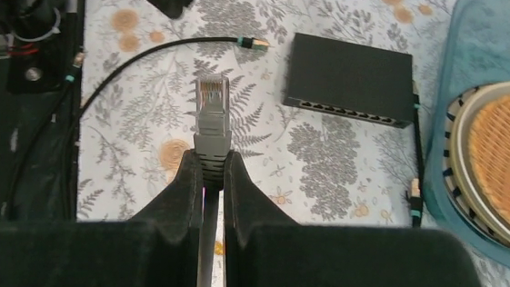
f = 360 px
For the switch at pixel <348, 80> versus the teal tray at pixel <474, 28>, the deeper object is the teal tray.
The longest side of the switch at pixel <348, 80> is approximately 6.4 in.
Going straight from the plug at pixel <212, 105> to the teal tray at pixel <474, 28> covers 21.9 in.
